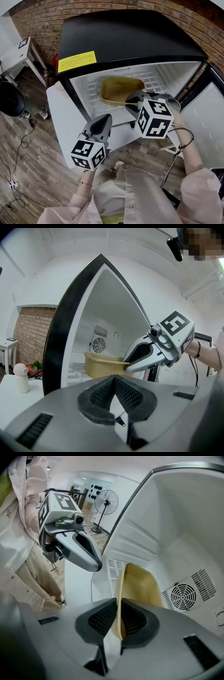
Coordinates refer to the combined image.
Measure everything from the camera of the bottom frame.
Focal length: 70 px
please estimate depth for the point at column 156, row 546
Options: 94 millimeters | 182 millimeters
182 millimeters
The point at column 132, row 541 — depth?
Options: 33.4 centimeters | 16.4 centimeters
16.4 centimeters
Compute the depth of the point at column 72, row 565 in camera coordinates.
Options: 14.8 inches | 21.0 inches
14.8 inches
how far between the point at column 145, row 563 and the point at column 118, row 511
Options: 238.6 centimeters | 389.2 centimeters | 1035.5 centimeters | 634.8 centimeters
238.6 centimeters
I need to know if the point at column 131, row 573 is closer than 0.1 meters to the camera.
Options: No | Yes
No
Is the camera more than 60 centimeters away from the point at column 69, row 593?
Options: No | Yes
No
